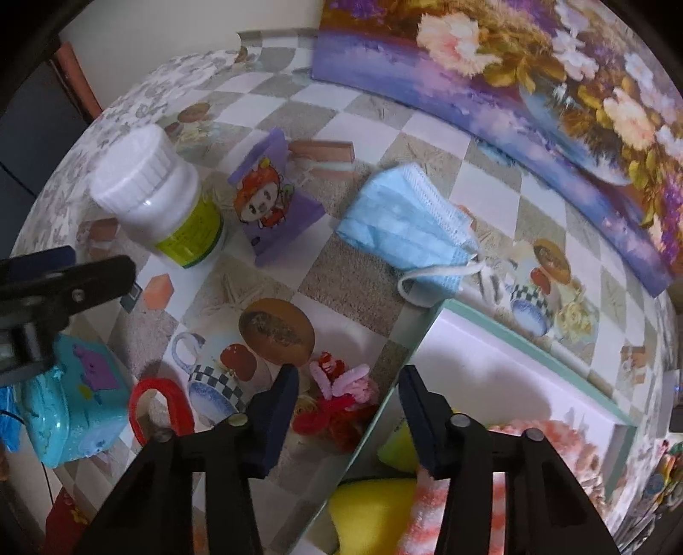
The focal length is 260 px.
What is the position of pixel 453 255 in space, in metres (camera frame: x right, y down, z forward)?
(0.066, -0.028, 0.152)

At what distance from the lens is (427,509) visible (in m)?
0.081

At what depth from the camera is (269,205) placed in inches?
5.88

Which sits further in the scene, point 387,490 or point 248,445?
point 387,490

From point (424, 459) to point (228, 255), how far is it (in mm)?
173

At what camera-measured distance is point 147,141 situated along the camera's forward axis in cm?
8.1

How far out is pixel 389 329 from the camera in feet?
0.540

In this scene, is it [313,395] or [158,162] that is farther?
[313,395]

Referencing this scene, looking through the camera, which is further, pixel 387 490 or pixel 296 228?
pixel 296 228

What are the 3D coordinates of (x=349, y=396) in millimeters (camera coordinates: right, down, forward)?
(2, 52, 135)

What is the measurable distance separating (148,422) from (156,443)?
12.7cm

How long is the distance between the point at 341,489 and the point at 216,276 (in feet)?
0.519

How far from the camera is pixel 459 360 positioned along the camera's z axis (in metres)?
0.157

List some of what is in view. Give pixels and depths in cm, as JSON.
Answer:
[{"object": "fluffy pink-and-white cloth", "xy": [431, 517], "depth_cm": 7.8}, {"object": "blue face mask", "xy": [406, 222], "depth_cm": 15.7}, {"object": "desk", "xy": [350, 273], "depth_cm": 17.3}, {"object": "yellow sponge", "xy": [372, 508], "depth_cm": 9.4}, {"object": "green-rimmed box", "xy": [534, 348], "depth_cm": 13.6}]

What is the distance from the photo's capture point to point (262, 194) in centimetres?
14.9

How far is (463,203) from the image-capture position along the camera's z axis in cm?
19.2

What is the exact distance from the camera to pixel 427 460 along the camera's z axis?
0.071 meters

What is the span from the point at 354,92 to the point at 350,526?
372mm
